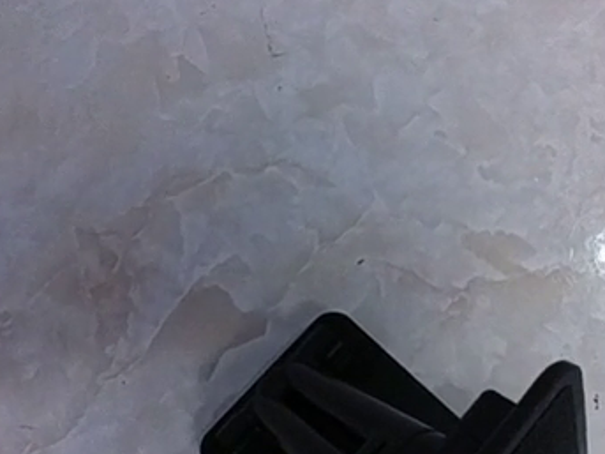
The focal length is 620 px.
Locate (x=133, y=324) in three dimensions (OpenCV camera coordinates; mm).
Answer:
(-61, 33, 215)

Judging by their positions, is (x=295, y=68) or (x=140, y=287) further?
(x=295, y=68)

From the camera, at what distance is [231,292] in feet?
0.719

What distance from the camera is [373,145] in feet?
0.780

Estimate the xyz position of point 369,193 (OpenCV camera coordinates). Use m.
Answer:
(0.025, -0.013, 0.232)

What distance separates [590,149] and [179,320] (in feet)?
0.585

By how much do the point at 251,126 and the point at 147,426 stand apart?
4.60 inches

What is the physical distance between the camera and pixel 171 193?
230 mm

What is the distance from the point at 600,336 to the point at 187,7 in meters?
0.217

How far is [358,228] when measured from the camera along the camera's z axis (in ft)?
0.746

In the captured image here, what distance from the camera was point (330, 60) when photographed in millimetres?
249

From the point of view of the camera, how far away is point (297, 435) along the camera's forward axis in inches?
5.47

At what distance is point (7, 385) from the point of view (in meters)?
0.207

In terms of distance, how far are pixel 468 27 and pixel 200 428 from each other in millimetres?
196

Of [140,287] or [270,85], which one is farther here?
[270,85]

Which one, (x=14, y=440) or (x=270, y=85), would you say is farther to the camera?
(x=270, y=85)

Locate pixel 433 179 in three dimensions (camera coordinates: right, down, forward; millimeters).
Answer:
(50, -18, 234)

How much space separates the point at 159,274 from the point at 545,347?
144mm

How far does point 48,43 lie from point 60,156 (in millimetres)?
56

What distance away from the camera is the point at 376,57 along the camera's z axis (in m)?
0.250

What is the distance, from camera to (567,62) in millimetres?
254
